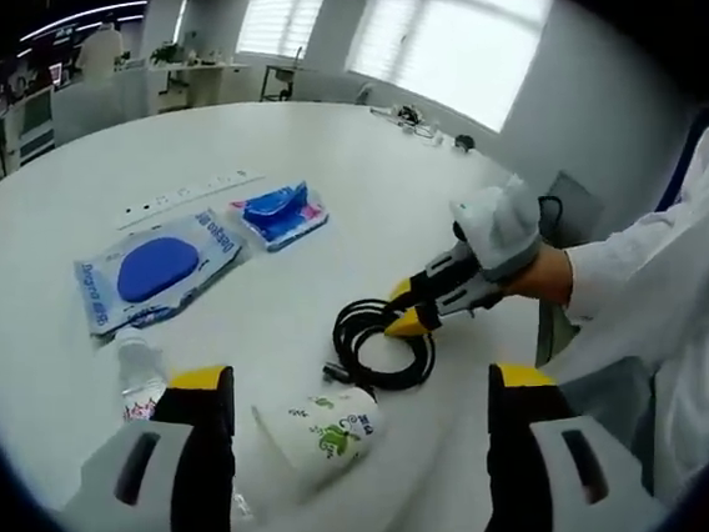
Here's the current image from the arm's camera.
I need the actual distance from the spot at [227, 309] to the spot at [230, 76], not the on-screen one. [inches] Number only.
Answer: 130.9
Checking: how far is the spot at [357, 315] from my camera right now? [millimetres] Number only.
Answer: 287
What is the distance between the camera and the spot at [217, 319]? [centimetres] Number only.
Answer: 24.0
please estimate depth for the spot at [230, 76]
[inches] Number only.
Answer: 89.3
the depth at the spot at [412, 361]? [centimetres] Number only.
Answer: 27.3
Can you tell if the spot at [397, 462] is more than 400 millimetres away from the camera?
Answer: no
